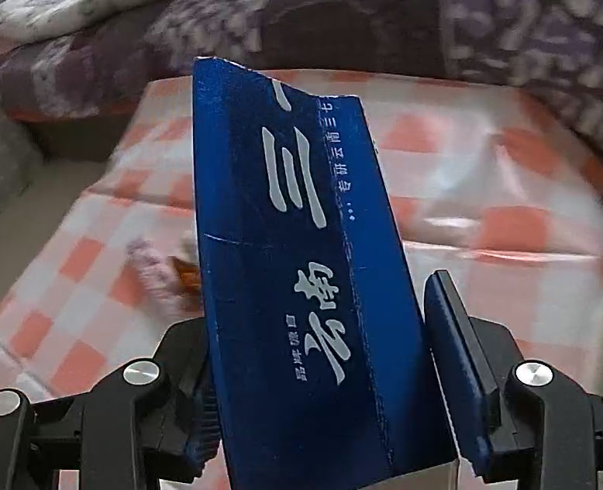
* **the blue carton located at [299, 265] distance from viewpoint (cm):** 10
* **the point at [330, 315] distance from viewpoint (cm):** 10
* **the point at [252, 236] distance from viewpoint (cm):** 10
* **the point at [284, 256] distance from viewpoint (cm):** 10
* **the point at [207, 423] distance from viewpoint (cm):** 8
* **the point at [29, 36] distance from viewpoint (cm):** 117
